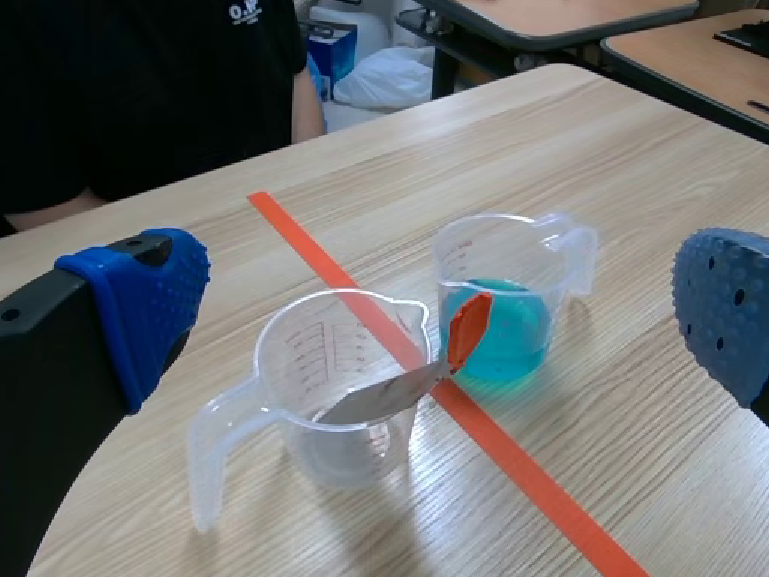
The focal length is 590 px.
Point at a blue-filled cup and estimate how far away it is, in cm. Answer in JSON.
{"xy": [525, 261], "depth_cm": 42.3}
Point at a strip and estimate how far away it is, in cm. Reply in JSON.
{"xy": [577, 523], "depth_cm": 32.8}
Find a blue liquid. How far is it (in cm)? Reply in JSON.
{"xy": [511, 351], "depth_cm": 37.7}
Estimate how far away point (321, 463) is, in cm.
31.7
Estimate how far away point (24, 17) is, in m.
0.515
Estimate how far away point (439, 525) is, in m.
0.326
